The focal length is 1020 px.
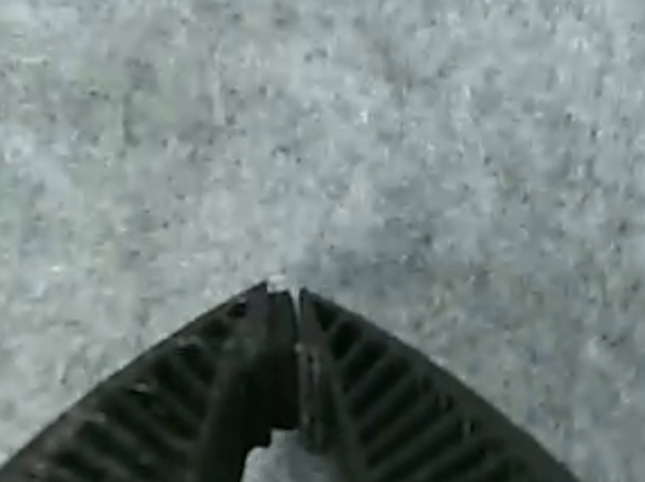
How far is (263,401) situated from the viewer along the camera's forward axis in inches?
4.69

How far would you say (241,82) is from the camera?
0.444 ft

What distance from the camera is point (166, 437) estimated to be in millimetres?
102

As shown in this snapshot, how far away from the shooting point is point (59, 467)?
0.320 ft

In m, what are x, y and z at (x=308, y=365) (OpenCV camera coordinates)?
(-0.002, 0.014, 0.118)

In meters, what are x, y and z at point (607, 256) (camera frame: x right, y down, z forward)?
(0.038, 0.002, 0.137)

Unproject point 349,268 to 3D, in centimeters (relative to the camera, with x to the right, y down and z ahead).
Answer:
(0.4, 0.4, 13.6)

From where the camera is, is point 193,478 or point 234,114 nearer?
point 193,478

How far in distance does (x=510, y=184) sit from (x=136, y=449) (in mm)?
62

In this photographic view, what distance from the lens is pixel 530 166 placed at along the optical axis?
0.447ft

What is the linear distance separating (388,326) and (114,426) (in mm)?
44

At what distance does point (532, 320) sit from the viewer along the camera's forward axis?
0.448 feet

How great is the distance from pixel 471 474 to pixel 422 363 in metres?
0.02

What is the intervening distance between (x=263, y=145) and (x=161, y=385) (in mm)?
39

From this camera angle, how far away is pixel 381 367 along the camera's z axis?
0.368 feet

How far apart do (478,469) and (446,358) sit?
0.123ft

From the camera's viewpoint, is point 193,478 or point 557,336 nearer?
point 193,478

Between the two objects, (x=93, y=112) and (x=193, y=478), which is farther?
(x=93, y=112)

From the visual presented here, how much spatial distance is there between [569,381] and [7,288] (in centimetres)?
7.4

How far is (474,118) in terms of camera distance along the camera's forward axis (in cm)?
13.6

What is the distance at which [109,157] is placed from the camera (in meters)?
0.14
